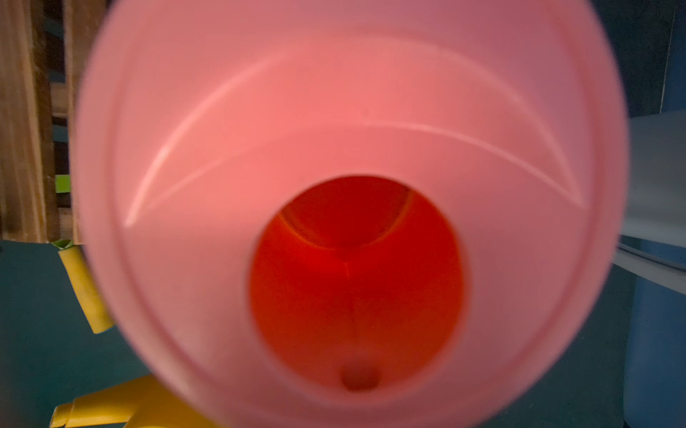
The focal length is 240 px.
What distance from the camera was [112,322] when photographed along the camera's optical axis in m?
0.290

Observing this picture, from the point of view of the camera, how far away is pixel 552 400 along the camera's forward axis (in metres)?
0.355

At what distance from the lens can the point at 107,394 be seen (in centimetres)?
23.0

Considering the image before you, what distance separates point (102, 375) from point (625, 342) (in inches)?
28.76

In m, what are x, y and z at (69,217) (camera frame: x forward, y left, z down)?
(0.154, 0.175, 0.007)

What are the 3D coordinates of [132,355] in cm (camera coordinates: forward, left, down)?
(31.5, 27.5, 18.4)

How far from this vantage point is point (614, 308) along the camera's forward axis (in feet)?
1.132

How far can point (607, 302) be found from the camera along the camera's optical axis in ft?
1.127

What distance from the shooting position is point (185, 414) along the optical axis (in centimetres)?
21.2

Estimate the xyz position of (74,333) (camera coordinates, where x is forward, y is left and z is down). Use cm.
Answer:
(30.8, 34.3, 15.3)

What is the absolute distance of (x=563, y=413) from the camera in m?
0.358

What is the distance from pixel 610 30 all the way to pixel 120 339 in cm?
73.3

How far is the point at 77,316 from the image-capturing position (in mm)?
306

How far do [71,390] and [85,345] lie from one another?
6.2 cm

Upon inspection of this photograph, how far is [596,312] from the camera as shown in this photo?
34.5 cm
